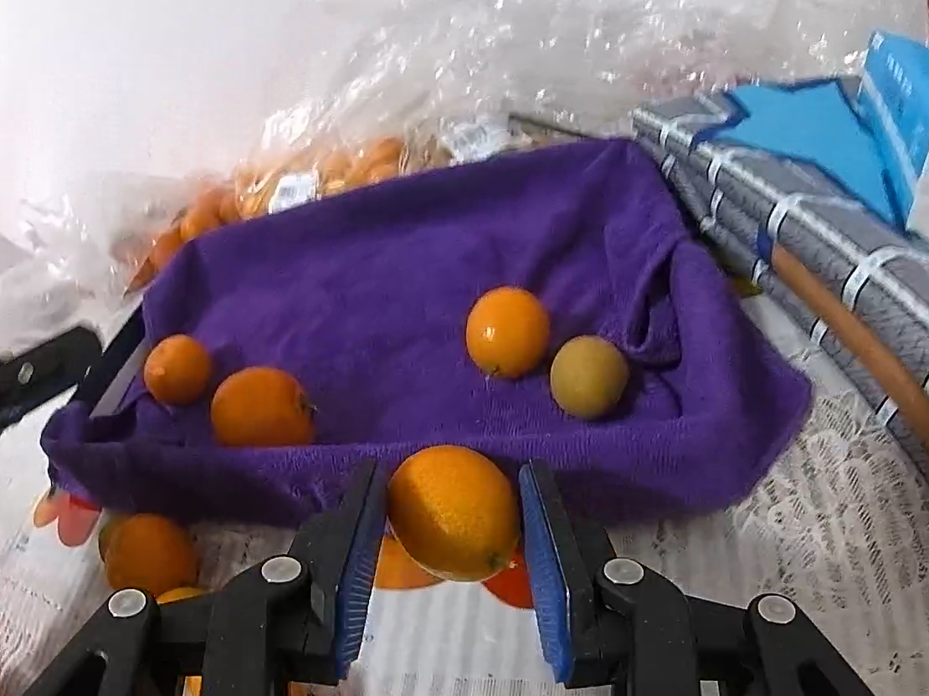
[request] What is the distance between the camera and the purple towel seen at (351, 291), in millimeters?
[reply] 291 mm
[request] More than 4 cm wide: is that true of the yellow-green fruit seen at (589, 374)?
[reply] No
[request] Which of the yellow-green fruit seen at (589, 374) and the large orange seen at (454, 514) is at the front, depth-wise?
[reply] The large orange
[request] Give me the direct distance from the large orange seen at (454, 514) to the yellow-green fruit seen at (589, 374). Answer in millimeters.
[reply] 76 mm
